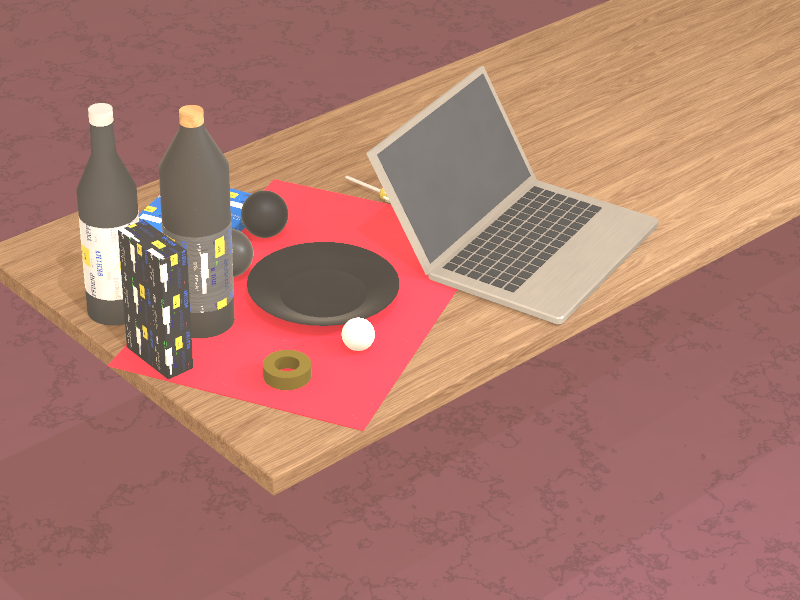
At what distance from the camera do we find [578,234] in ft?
8.764

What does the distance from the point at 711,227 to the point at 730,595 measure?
70.3cm

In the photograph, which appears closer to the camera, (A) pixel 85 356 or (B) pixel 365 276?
(B) pixel 365 276

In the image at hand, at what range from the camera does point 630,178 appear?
2831mm

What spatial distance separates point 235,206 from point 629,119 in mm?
675

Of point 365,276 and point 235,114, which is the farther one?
point 235,114

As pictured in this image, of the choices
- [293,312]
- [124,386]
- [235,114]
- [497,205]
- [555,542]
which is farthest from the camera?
[235,114]

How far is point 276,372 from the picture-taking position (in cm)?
237.3

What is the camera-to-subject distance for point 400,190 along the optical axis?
256.5cm

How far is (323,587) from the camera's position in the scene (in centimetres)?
309.3

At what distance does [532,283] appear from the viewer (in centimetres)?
256.5

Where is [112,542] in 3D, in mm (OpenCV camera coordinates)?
(-482, 406, 3175)

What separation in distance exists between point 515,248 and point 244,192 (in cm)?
40.8

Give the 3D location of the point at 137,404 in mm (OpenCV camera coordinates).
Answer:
(-484, 193, 3493)

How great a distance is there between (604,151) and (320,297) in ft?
1.948

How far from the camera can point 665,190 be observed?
2.803 meters

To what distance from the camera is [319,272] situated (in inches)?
102.06
